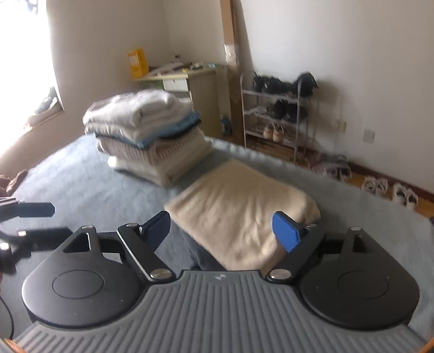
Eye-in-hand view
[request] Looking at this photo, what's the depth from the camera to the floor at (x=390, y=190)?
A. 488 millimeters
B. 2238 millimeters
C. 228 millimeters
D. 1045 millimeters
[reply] D
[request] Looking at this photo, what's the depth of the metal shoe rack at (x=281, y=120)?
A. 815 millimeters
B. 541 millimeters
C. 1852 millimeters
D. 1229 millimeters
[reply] D
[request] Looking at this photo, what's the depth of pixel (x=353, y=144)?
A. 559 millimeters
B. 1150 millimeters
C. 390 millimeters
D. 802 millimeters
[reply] B
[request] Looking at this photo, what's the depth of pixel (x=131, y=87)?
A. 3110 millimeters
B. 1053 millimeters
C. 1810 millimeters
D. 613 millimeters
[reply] C
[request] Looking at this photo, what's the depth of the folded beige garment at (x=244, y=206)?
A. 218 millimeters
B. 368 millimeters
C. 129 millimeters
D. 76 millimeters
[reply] B
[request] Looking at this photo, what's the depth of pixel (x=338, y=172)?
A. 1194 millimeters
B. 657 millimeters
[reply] A
